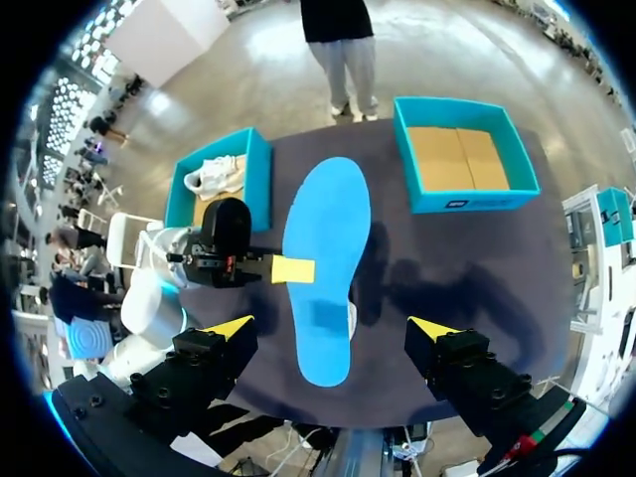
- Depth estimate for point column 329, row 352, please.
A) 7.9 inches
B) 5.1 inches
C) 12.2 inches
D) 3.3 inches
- A
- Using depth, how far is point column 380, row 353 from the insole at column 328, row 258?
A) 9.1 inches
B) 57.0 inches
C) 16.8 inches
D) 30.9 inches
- C
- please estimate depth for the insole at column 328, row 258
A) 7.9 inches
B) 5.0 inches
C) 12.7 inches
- A
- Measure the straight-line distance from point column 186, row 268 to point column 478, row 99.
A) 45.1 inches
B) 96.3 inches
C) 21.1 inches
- B
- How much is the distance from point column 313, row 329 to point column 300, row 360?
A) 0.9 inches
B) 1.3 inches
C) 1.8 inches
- C
